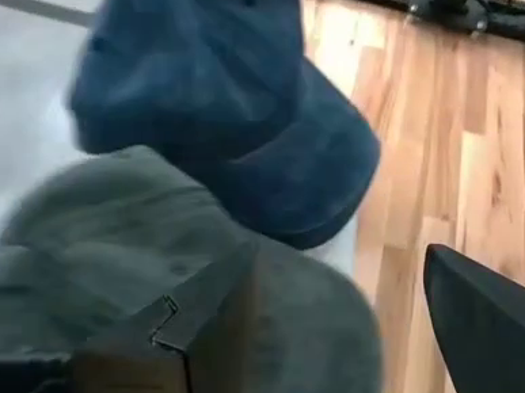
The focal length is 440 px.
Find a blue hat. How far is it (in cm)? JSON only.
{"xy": [202, 88], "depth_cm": 25.2}
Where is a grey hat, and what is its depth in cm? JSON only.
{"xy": [121, 226], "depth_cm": 20.4}
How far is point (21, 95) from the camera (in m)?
1.498
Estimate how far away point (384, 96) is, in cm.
62.4
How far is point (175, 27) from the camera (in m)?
0.244
